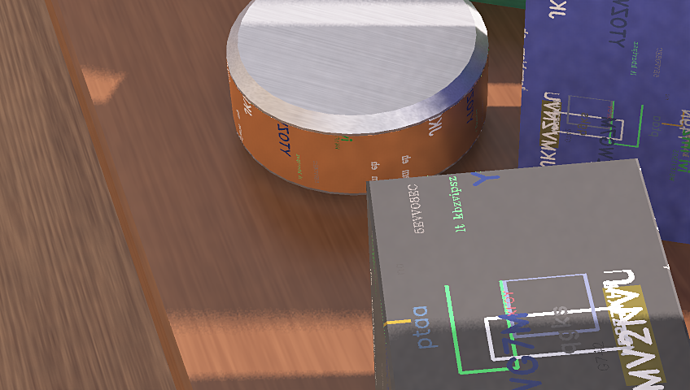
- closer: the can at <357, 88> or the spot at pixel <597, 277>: The spot at pixel <597, 277>
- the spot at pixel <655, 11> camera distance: 17.9 inches
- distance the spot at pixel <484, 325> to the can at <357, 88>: 6.0 inches
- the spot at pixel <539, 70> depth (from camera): 18.9 inches
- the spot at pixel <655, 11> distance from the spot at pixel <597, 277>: 3.8 inches
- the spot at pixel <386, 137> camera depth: 20.3 inches
